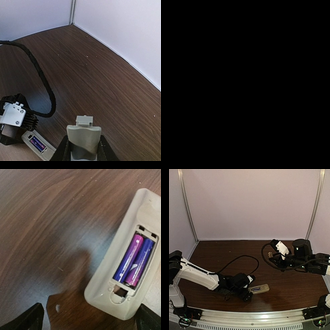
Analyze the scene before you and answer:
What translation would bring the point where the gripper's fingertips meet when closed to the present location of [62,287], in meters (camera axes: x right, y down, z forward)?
(-0.026, -0.019, 0.014)

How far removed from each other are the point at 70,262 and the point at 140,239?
0.068 meters

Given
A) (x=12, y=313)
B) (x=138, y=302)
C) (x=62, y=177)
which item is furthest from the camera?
(x=62, y=177)

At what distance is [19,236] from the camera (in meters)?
0.125

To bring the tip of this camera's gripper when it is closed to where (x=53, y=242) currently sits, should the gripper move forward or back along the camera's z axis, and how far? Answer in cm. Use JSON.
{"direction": "forward", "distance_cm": 2.5}

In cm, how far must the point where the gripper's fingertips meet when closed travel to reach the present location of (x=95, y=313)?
1.0

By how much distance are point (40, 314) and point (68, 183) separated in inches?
6.06

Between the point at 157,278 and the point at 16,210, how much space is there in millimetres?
194

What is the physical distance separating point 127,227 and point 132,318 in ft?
0.291

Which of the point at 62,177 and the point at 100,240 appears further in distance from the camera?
the point at 62,177

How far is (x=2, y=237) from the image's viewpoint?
0.129 meters

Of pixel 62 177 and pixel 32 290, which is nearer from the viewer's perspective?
pixel 32 290

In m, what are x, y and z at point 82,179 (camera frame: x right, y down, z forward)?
(0.001, -0.093, 0.130)

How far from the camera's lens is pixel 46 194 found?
0.133m

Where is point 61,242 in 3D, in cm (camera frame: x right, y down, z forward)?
(-1.9, -0.7, 11.5)

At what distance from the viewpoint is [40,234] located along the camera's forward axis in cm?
12.1

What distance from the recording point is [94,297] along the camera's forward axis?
0.273 ft

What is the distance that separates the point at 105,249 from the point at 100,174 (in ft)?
0.342

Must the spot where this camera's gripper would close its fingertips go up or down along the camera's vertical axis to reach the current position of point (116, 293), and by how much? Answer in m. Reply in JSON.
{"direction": "up", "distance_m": 0.021}

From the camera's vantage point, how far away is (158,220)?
0.082m

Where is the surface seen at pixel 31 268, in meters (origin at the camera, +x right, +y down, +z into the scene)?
(-0.053, 0.020, 0.114)

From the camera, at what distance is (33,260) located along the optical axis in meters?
0.115

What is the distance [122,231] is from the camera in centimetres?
8.8

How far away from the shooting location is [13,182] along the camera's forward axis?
15.3 cm

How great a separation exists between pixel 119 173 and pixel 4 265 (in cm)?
19.5

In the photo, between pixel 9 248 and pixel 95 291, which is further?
pixel 9 248

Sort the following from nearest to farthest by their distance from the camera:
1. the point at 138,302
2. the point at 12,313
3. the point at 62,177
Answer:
1. the point at 138,302
2. the point at 12,313
3. the point at 62,177
